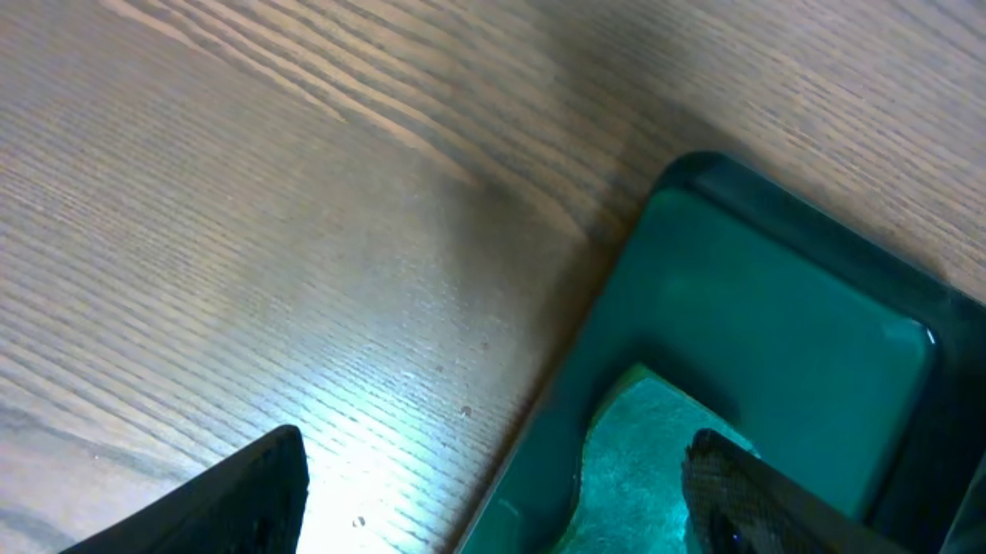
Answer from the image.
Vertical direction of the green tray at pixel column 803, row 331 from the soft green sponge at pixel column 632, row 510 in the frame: up
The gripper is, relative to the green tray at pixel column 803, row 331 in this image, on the left.
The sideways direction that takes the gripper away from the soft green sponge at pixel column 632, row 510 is left.
